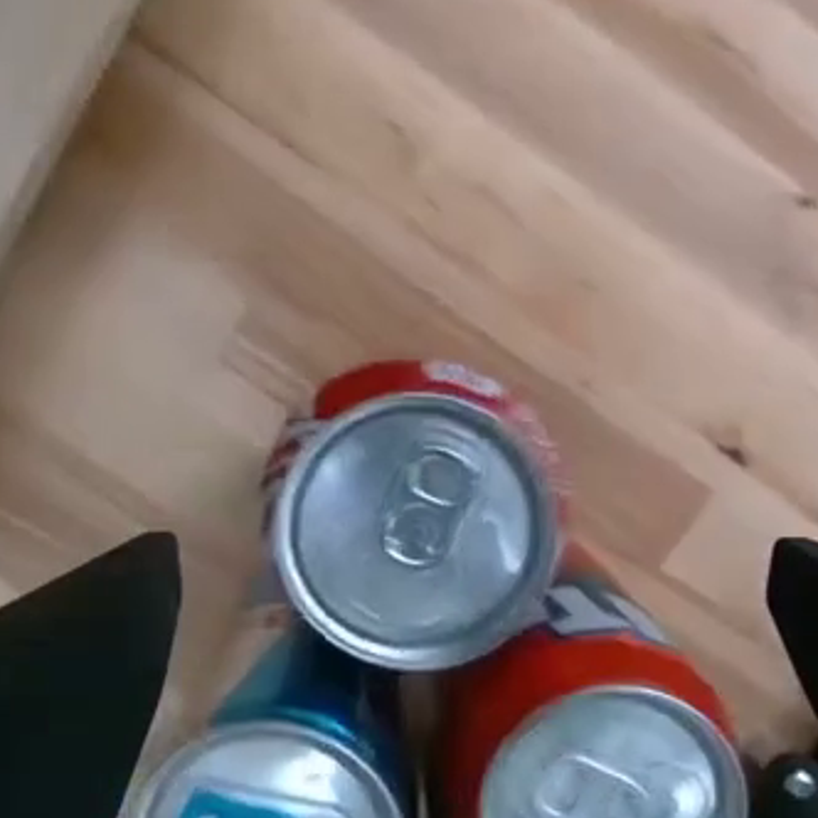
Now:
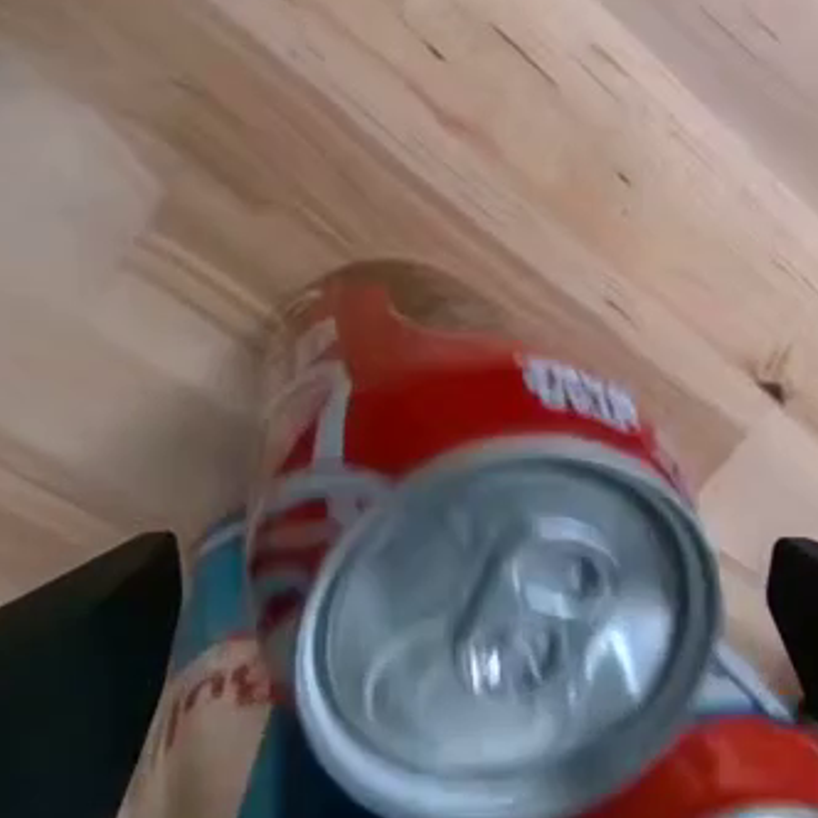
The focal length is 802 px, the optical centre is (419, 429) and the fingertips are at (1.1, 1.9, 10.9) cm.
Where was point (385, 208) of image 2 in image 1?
[402, 315]
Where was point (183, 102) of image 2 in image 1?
[260, 248]
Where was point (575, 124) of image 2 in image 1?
[542, 249]
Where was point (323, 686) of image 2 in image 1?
[296, 556]
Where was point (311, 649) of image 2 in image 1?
[288, 532]
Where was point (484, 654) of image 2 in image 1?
[395, 541]
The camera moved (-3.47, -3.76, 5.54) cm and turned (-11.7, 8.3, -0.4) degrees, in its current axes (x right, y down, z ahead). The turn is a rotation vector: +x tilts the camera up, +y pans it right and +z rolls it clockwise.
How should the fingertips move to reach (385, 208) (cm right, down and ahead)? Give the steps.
Match in image 1: (402, 315)
Lens distortion: small
Without the rotation = (402, 315) rotated by (11.7, -8.3, 0.4) degrees = (282, 137)
Shift in x = 282 - 385 = -103 px
Pixels from centre = 282 - 419 = -137 px
Depth = (focal length × move right - pixels from centre × move ahead) / shift = (802 × (-3.47) - (-137) × 5.54) / (-103) = (-2782.94 - (-758.98)) / (-103) = -2023.96 / (-103) = 19.7 cm
Right of the camera = (x - centre x) × depth / focal length = (385 - 419) × 19.7 / 802 = -0.8 cm
Down from the camera = (y - centre y) × depth / focal length = (208 - 429) × 19.7 / 802 = -5.4 cm
Offset = (right, down, depth) - fingertips = (-0.8, -5.4, 19.7) - (1.1, 1.9, 10.9) = (-1.9, -7.3, 8.8) cm
Between the fingers? no
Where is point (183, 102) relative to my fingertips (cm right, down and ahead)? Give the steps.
Match in image 1: (260, 248)
Lens distortion: small
Without the rotation = (260, 248) rotated by (11.7, -8.3, 0.4) degrees = (120, 51)
Shift in x = 120 - 183 = -63 px
Pixels from centre = 120 - 419 = -299 px
Depth = (focal length × move right - pixels from centre × move ahead) / shift = (802 × (-3.47) - (-299) × 5.54) / (-63) = (-2782.94 - (-1656.46)) / (-63) = -1126.48 / (-63) = 17.9 cm
Right of the camera = (x - centre x) × depth / focal length = (183 - 419) × 17.9 / 802 = -5.3 cm
Down from the camera = (y - centre y) × depth / focal length = (102 - 429) × 17.9 / 802 = -7.3 cm
Offset = (right, down, depth) - fingertips = (-5.3, -7.3, 17.9) - (1.1, 1.9, 10.9) = (-6.4, -9.2, 7.0) cm
Between the fingers? no
